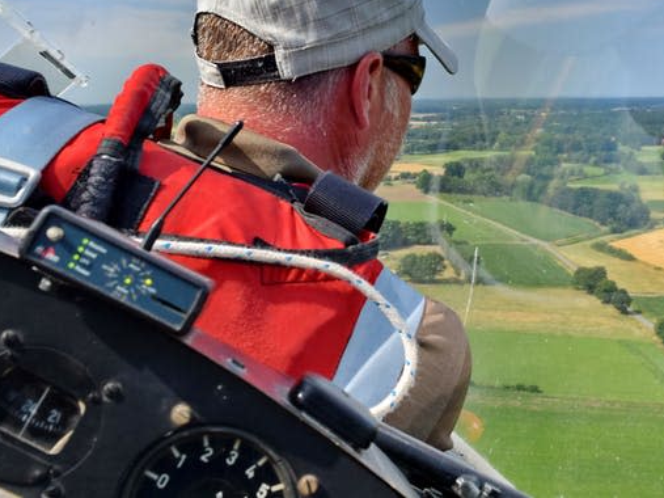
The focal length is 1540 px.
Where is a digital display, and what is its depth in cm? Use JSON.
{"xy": [115, 268], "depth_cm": 133.2}
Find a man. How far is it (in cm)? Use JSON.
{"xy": [324, 92], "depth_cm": 174.9}
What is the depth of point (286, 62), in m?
1.721
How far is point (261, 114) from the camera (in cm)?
175.1
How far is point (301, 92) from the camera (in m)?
1.744
